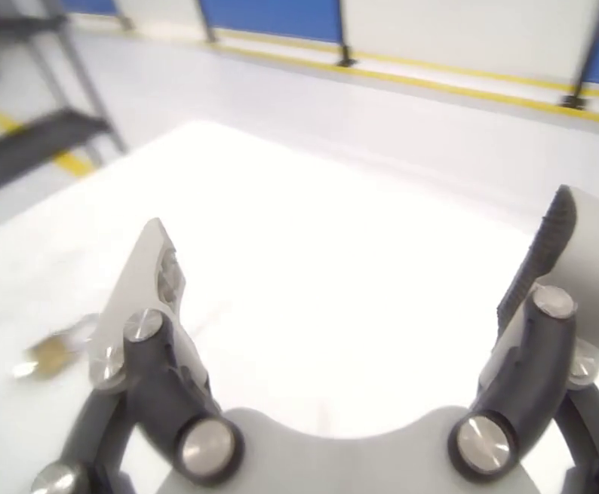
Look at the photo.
[INFO] measured distance the surface at column 343, row 6 to the surface at column 123, row 14: 2.8 m
[INFO] est. distance the surface at column 72, row 401 to the surface at column 431, row 38: 2.3 m
[INFO] the surface at column 343, row 6 or the surface at column 72, row 401 farther away: The surface at column 343, row 6
[INFO] distance camera to the surface at column 431, row 52: 2.0 m
[INFO] the surface at column 123, row 14 distance from lens: 3.8 m
[INFO] farther one between the surface at column 321, row 246 and the surface at column 431, row 38: The surface at column 431, row 38
[INFO] the surface at column 93, row 158 depth from viewpoint: 1.8 m
